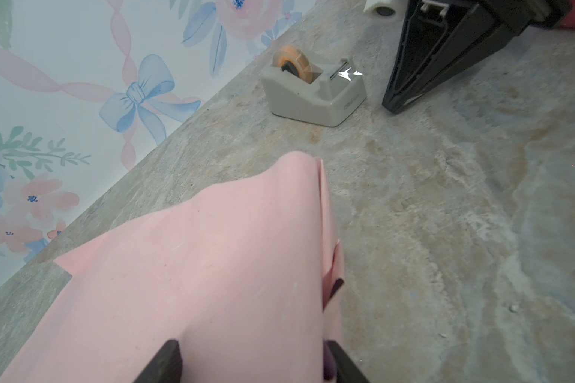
Prompt: If you slide a card upward over the picture from the bottom, which of the grey tape dispenser at (315,89) or the paper-covered form at (191,271) disappears later? Answer in JSON.
Response: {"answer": "the grey tape dispenser"}

Prompt: If x runs from the photo's left edge rightward, is the paper-covered form at (191,271)'s x minus the grey tape dispenser at (315,89)'s x positive? Answer in JSON.
Response: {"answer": "no"}

Prompt: Swiping on a touchscreen showing this image from the paper-covered form at (191,271) straight over to the grey tape dispenser at (315,89), would the swipe go left or right? Answer in JSON.
Response: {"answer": "right"}

Prompt: Were both items moved onto the same ray from the camera without changing their distances, which would be the occluder, the grey tape dispenser at (315,89) or the paper-covered form at (191,271)? Answer in JSON.
Response: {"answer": "the paper-covered form"}

Prompt: If a ripple spread out evenly in all directions from the camera, which object would it pass second, the grey tape dispenser at (315,89) or the paper-covered form at (191,271)? Answer in JSON.
Response: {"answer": "the grey tape dispenser"}

